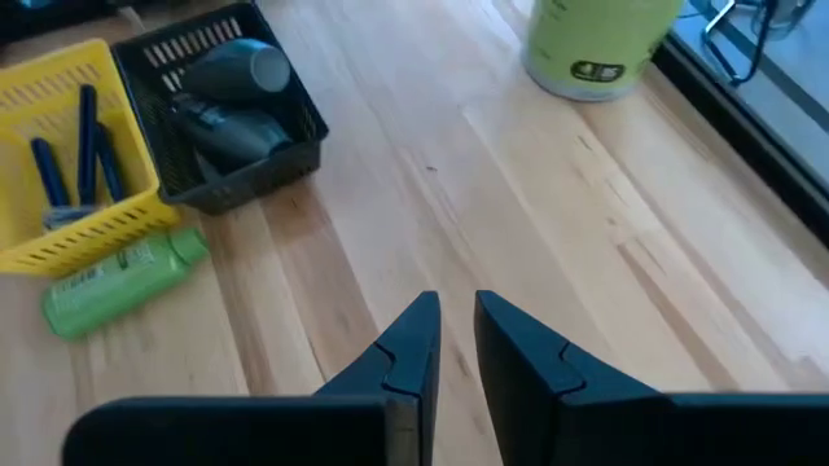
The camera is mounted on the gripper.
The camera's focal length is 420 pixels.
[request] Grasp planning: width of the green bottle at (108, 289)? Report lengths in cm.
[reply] 3.6
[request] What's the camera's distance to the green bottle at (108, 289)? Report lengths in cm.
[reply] 26.2
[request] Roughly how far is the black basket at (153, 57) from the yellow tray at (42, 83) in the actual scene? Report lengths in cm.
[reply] 7.7
